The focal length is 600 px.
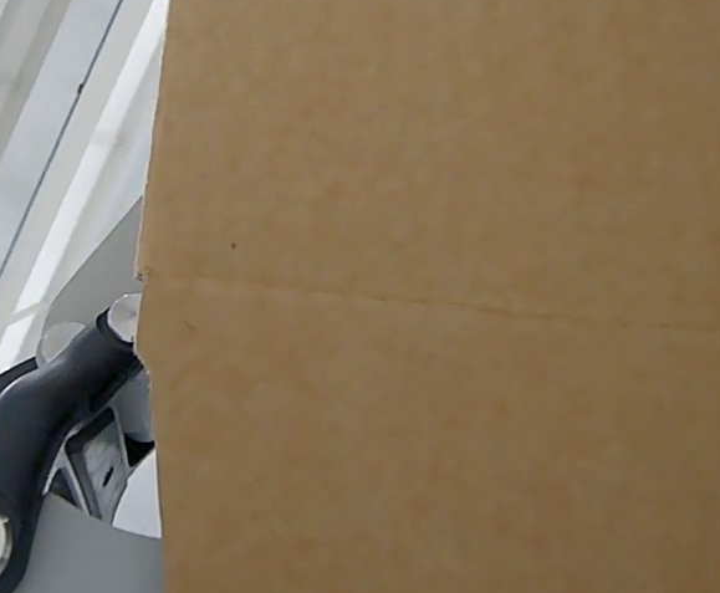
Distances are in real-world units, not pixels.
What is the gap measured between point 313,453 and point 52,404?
0.04m

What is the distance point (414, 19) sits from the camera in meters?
0.06

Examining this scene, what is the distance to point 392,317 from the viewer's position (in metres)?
0.06

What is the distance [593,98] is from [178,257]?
4.6 cm

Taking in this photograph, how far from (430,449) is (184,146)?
3.6 centimetres

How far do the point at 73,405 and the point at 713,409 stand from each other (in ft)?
0.23

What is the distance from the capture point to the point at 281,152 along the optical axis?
59 mm

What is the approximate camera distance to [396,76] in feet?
0.20

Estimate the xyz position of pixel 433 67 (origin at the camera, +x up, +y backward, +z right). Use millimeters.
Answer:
(23, -62, 8)

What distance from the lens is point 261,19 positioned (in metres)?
0.06

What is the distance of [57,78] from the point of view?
126.02 inches

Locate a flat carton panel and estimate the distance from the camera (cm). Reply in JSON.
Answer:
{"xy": [510, 252], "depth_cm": 6.1}

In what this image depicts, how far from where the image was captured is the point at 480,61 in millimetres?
63

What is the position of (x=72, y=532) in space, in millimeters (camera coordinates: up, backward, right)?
(-25, -64, -30)

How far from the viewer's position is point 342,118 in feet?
0.20
